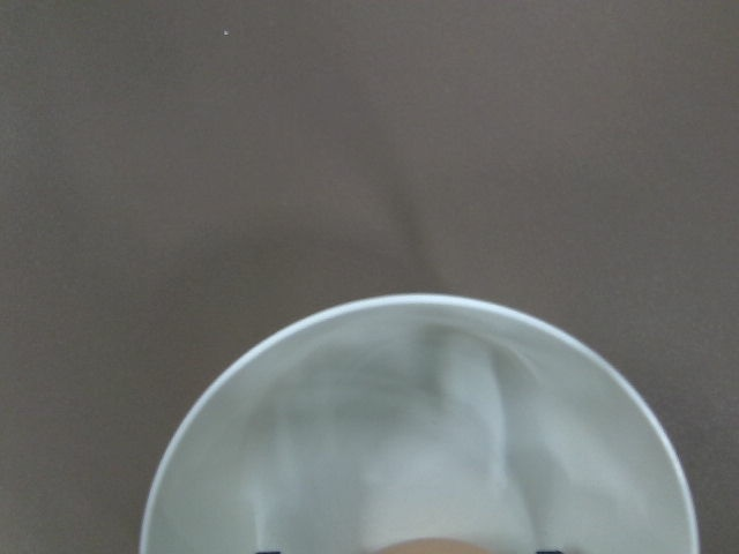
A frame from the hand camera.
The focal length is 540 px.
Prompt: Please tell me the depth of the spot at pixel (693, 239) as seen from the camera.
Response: ~156mm

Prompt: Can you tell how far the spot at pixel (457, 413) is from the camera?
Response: ~156mm

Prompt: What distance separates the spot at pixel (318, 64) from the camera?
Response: ~154mm

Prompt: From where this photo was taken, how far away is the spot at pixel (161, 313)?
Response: ~158mm

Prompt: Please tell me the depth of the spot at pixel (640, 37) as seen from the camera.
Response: ~153mm

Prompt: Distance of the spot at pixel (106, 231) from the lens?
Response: ~157mm

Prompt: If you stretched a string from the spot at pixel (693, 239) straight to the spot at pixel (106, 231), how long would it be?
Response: ~171mm

